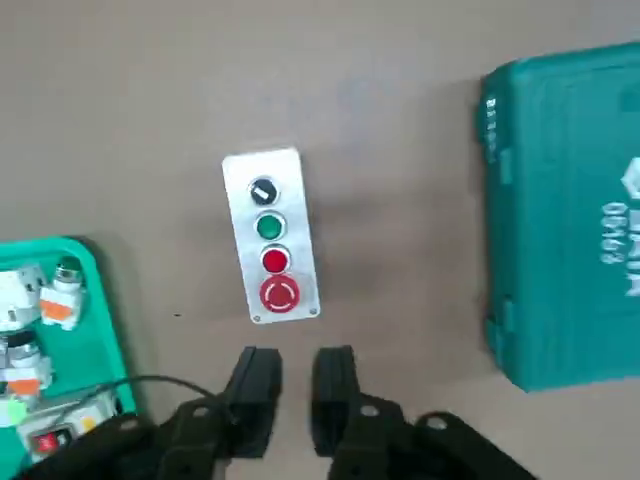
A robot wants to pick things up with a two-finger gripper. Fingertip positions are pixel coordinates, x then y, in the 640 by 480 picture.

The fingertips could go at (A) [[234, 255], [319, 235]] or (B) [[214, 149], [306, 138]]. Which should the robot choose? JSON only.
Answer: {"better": "A", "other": "off_balance"}

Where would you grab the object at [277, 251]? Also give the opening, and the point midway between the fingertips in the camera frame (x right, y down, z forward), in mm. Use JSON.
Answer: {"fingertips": [[230, 242], [319, 230]], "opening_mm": 90, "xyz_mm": [-49, -8, 392]}

